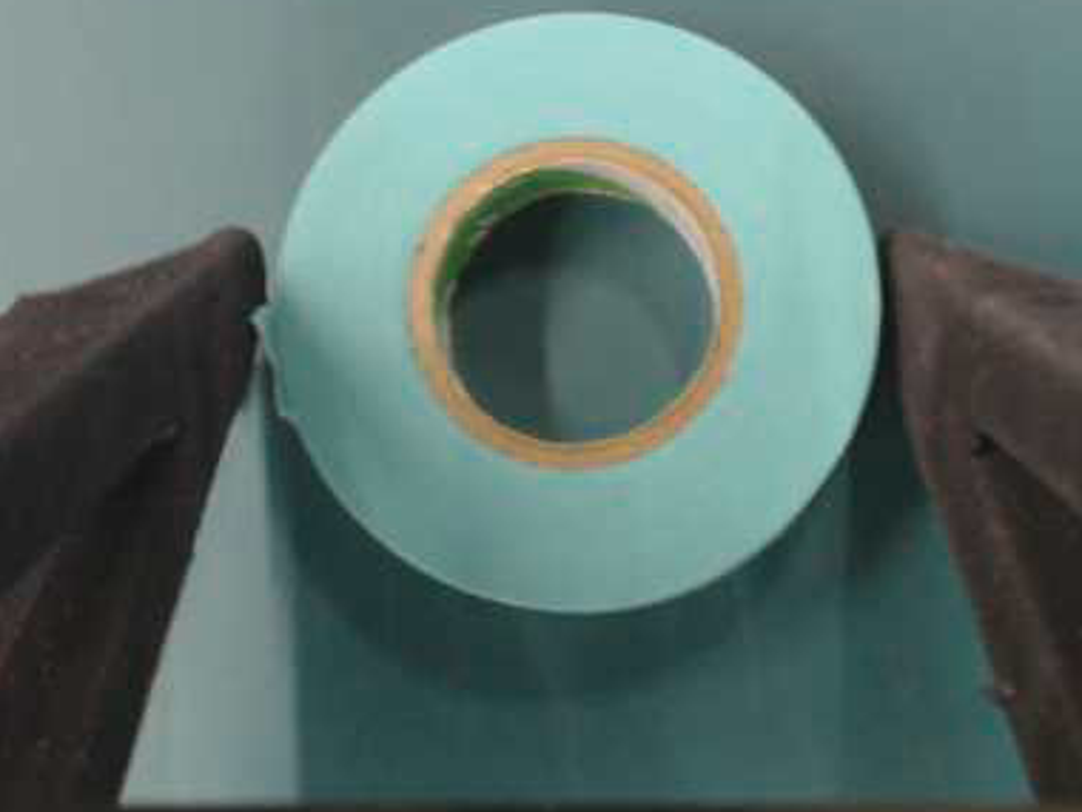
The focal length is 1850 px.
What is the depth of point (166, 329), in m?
0.136
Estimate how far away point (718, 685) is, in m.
0.165
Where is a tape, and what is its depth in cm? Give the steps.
Pixel: (516, 115)
Endpoints: (364, 524), (791, 97)
Apparent span = √((791 − 364)² + (524 − 97)²) = 604 px
Real span ≈ 5.4 cm
Distance = focal length × real span / apparent span = 1850 × 5.4 / 604 = 16.5 cm
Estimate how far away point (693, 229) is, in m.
0.167
